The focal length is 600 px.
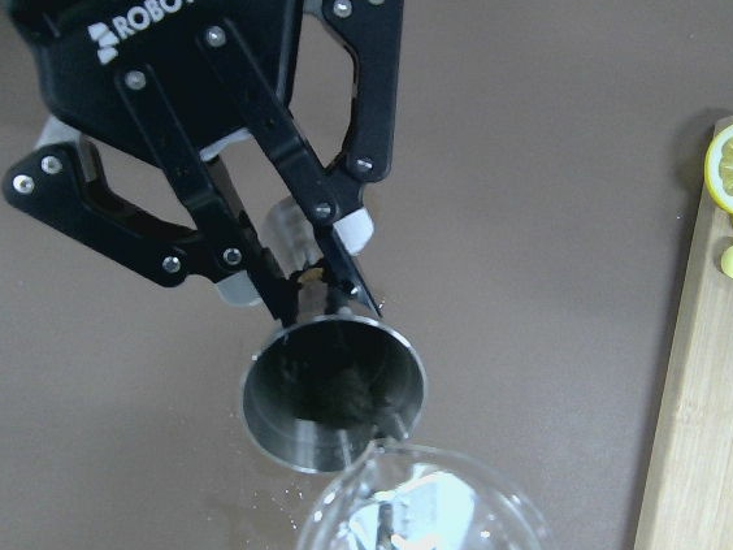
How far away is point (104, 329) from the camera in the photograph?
369 mm

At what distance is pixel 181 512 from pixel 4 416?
123 mm

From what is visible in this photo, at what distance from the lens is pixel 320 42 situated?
1.210 ft

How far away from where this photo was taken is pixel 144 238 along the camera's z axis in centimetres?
16.8

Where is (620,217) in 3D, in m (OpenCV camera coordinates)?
(0.164, -0.037, 0.389)

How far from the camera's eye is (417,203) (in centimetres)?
37.9

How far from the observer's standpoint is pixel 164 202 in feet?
1.21

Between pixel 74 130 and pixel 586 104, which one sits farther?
pixel 586 104

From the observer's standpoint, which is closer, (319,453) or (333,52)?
(319,453)

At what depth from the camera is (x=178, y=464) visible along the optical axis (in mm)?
377

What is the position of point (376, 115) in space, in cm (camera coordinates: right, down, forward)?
(0.3, -4.4, 16.4)

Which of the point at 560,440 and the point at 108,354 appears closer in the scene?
the point at 108,354

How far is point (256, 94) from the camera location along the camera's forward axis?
0.16m

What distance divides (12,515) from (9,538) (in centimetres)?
1.5

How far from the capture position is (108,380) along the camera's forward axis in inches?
14.59

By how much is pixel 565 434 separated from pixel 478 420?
0.06 meters

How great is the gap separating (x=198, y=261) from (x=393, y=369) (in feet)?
0.21

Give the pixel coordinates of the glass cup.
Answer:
[424,528]
